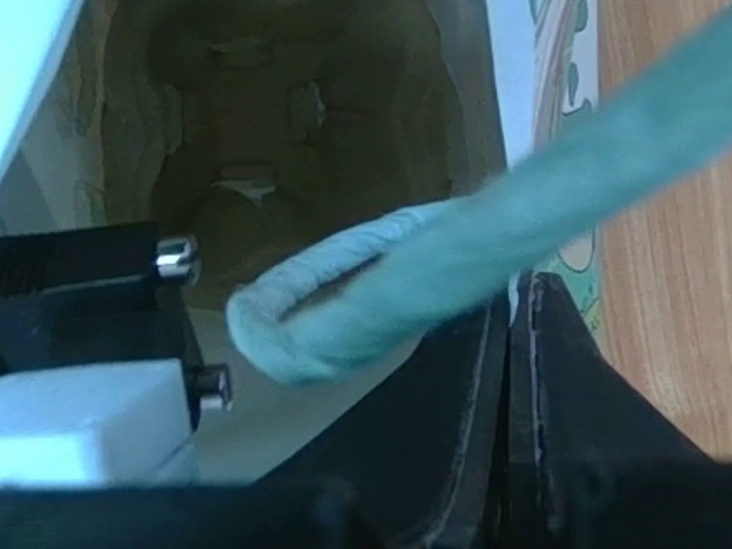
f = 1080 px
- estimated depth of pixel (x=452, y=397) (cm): 9.9
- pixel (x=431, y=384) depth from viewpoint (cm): 10.3
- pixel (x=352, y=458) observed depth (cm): 8.7
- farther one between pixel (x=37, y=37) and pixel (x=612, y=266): pixel (x=612, y=266)
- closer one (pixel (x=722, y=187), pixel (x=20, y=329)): pixel (x=20, y=329)
